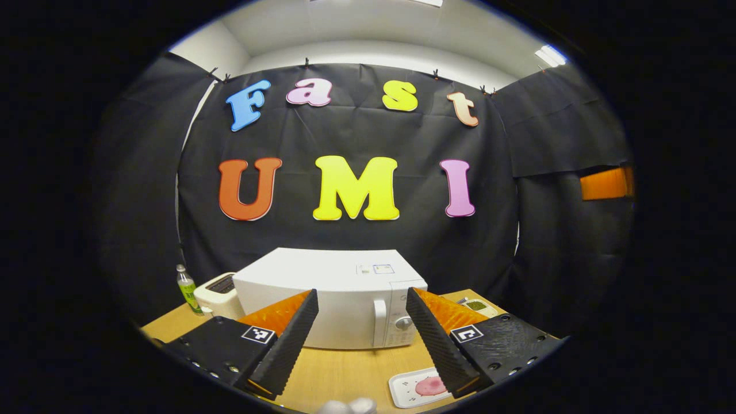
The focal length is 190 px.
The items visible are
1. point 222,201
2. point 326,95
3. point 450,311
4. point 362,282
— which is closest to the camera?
point 450,311

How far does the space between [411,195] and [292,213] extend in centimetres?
47.7

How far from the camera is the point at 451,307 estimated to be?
10.3 cm

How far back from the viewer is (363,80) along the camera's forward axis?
0.70 meters

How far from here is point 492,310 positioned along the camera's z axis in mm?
402

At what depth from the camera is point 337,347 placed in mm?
293

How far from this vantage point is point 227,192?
0.60m

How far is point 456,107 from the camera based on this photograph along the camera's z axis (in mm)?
737

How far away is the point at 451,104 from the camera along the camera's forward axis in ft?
2.48

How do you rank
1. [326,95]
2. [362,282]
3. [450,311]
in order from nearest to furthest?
1. [450,311]
2. [362,282]
3. [326,95]

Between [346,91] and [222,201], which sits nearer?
[222,201]

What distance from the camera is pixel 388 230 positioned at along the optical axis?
2.347 feet

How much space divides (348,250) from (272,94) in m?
0.90

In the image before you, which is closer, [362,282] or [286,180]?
[362,282]

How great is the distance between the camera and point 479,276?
718 mm

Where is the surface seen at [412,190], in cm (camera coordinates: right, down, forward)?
(18.1, -9.6, 72.9)

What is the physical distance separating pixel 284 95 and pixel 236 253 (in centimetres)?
84.0

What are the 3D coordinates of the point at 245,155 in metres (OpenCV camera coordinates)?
(-0.519, -0.265, 0.617)

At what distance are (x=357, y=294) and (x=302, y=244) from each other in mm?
443

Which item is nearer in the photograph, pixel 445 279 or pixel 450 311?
pixel 450 311

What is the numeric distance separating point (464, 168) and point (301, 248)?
787mm

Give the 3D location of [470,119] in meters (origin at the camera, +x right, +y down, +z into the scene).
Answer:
(0.537, -0.541, 0.744)

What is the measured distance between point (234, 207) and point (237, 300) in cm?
44.8
